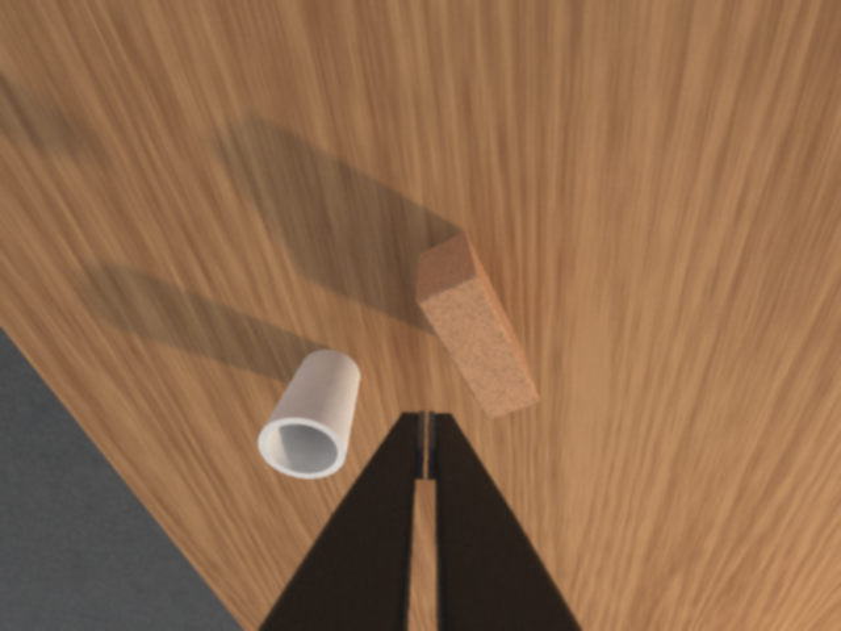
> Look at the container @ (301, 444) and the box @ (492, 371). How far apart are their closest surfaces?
5 cm
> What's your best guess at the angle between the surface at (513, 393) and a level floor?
0°
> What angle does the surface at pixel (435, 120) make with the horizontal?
0°
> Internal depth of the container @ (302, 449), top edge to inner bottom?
4 cm
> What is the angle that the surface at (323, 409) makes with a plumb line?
3°
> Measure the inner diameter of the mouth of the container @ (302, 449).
3 cm
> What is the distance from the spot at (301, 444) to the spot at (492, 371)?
9 cm
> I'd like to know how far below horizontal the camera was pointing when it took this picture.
61°
